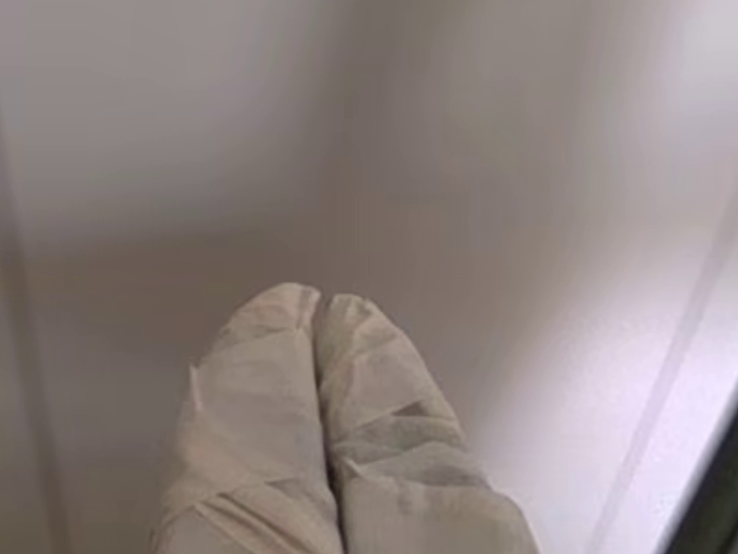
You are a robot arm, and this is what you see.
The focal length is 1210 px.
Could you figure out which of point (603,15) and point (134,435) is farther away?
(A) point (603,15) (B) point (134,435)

B

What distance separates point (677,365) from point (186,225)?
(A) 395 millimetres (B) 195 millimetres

A

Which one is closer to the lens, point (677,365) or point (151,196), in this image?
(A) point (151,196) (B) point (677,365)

A

